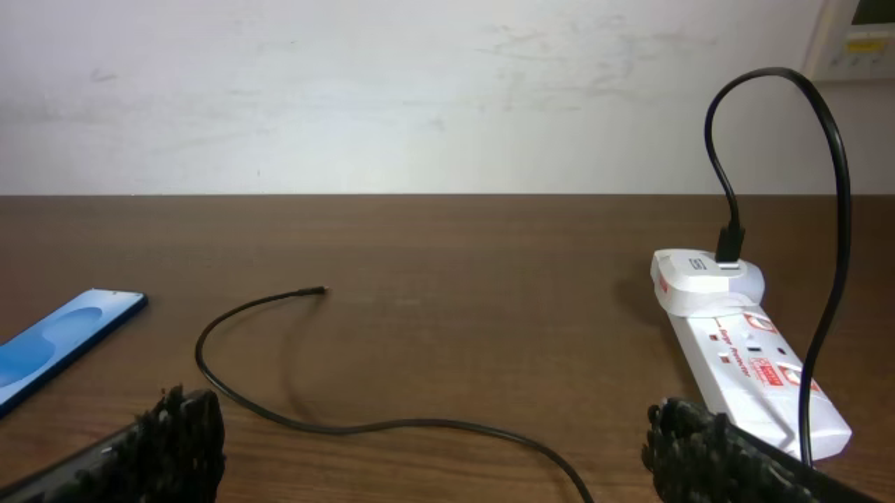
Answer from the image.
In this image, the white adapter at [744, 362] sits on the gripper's right.
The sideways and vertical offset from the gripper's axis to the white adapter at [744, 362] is 19.9 centimetres right and 12.1 centimetres down.
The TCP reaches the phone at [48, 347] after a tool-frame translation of 33.5 centimetres left, 16.1 centimetres down and 23.6 centimetres forward.
